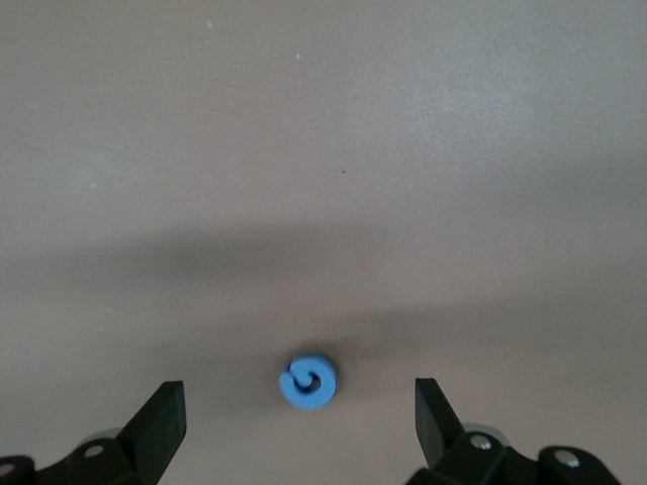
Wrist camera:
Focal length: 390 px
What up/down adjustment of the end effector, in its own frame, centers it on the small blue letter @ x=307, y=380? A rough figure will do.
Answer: down by 0.03 metres
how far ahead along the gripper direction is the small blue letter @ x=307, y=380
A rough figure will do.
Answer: ~0.06 metres
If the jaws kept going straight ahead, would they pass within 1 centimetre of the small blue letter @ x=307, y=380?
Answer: no
